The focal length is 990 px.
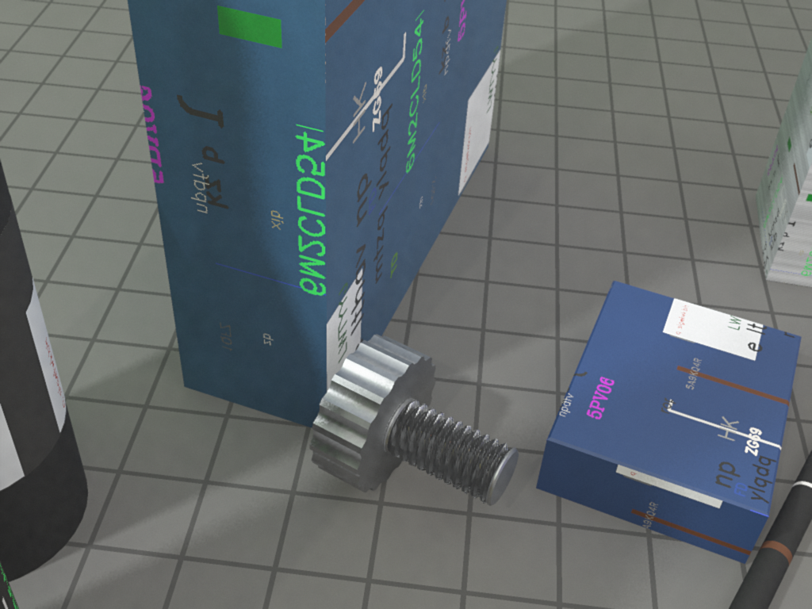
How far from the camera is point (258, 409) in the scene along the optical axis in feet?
1.149

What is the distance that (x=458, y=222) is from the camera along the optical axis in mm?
438

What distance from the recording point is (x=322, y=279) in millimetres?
298

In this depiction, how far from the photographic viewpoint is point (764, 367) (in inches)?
13.48

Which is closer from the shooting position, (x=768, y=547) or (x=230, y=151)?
(x=230, y=151)

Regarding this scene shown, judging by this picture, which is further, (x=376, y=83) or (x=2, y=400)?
(x=376, y=83)

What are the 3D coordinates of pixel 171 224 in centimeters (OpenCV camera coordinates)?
(-7.2, -2.5, 30.6)

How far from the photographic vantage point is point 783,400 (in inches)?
13.04

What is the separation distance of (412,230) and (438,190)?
0.032 m

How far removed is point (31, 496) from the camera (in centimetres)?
28.3

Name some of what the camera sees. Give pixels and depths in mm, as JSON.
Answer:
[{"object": "bolt", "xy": [396, 425], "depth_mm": 309}]

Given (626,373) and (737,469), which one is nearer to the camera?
(737,469)

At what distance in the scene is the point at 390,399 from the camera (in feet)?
0.995

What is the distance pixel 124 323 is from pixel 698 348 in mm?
213

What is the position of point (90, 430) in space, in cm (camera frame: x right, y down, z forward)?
(-10.9, 4.3, 34.1)

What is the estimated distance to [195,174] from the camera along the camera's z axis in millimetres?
289

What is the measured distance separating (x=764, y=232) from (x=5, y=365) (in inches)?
12.57

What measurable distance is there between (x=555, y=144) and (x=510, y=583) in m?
0.249
